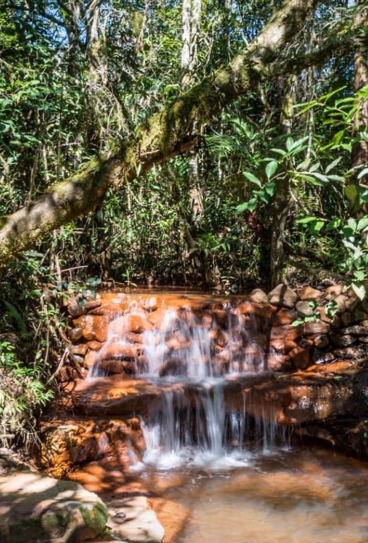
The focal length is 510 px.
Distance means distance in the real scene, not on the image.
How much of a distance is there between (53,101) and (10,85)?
44cm

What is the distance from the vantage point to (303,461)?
543cm

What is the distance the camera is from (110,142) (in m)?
4.11

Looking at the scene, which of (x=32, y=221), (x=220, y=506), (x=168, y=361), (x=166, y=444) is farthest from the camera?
(x=168, y=361)

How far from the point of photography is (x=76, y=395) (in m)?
5.67

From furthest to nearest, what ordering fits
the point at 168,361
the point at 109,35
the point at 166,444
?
the point at 109,35 > the point at 168,361 > the point at 166,444

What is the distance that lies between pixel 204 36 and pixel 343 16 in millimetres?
4477

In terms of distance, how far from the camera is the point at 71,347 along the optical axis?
6.11m

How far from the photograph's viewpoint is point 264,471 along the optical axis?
514cm

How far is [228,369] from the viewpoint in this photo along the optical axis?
6.97 meters

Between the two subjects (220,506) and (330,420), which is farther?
(330,420)

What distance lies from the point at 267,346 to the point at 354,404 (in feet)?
5.29

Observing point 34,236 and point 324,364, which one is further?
point 324,364

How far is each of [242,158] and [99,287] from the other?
5153mm

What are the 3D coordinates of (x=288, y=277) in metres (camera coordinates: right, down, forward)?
(1.92, 0.11, 9.43)

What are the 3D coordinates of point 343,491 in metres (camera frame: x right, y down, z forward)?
(1.45, 2.00, 4.68)

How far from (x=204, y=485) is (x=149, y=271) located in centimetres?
636

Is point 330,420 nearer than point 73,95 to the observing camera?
No

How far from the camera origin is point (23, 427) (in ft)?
14.8

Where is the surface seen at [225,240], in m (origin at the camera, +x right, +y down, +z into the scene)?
(0.79, -0.58, 9.76)

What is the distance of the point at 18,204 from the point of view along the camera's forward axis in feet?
16.5

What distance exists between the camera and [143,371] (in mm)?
6691

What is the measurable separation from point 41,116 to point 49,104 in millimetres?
236
